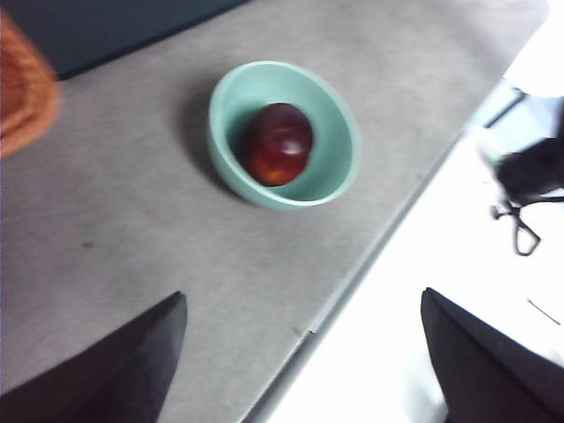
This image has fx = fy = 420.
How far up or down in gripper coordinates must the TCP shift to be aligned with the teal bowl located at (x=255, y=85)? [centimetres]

The TCP, moving up or down in the gripper frame to center on the teal bowl located at (x=255, y=85), needs to go 3.8 cm up.

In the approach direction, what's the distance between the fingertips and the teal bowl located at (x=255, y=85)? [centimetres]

Close to 24.8 cm.

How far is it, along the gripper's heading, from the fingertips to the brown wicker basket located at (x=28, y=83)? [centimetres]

13.2 cm more.

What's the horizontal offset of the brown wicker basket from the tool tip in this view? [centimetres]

Something like 15.1 cm to the left.

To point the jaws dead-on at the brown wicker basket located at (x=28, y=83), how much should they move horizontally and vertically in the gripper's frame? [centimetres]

Go 15.1 cm to the left and 5.0 cm up.

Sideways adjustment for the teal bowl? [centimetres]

Something like 4.1 cm to the left.

